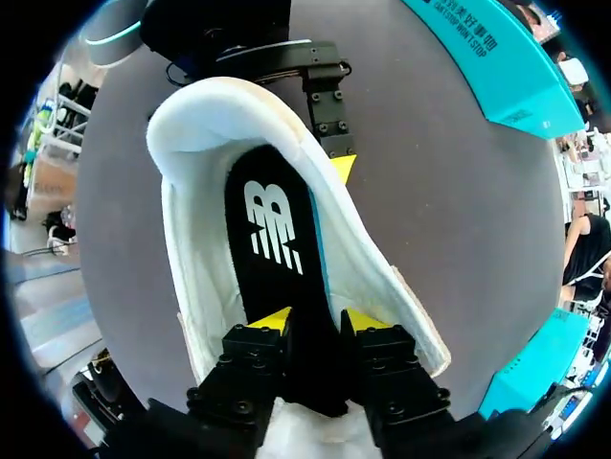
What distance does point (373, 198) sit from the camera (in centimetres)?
15.9

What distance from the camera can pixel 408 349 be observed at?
0.068 metres

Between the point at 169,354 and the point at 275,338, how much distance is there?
0.642 ft

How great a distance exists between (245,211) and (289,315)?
0.216 feet

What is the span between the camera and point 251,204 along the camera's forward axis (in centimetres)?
11.6

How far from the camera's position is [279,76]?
0.094 metres

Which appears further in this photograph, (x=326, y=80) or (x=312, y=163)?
(x=326, y=80)

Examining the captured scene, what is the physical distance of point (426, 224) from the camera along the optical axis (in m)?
0.158

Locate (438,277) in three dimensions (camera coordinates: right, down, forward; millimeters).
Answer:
(126, 45, 159)

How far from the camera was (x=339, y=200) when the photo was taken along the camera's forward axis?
74 mm

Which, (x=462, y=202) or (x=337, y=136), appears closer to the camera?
(x=337, y=136)

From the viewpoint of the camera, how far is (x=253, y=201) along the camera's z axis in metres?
0.115

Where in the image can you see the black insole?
[272,230]

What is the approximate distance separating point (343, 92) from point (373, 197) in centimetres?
10.7

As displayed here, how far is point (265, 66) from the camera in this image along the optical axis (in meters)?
0.082

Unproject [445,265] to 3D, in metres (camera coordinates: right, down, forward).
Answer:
(0.135, 0.035, 0.158)

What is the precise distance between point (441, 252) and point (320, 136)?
0.150 meters

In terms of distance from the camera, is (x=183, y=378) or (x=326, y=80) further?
(x=183, y=378)
